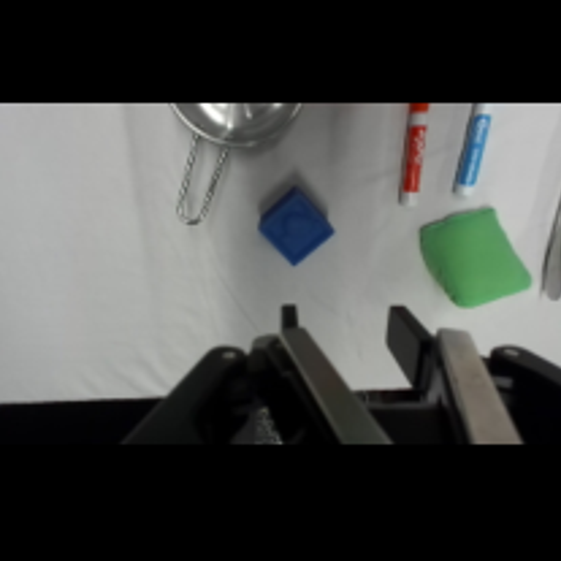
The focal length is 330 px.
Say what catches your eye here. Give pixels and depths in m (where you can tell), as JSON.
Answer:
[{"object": "wire handle", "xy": [199, 188]}, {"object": "red-ended marker", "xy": [413, 153], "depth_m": 0.344}, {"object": "blue cube", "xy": [296, 226], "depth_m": 0.333}, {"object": "blue-ended marker", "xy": [472, 150], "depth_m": 0.344}]

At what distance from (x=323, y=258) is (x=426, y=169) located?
0.495 ft

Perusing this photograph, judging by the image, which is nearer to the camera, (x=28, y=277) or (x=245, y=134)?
(x=245, y=134)

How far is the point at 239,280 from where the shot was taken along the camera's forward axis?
1.330 ft

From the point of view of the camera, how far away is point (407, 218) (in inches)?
15.05

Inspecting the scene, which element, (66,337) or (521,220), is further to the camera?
(66,337)

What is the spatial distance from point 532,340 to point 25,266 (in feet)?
2.16

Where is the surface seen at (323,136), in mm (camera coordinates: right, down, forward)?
(46, -154, 349)

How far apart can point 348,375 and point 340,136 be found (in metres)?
0.31

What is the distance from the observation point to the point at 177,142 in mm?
347

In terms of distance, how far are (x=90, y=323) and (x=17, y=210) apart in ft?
0.51

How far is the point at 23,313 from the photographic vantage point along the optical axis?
0.41 m

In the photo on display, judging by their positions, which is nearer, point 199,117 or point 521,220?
point 199,117

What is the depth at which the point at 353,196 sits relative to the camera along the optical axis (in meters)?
0.37

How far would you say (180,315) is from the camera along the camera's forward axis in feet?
1.38

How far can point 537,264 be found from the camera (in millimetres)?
407

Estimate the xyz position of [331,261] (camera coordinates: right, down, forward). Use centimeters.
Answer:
(6.3, -2.3, 39.9)

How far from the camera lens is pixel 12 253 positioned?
38.6 centimetres
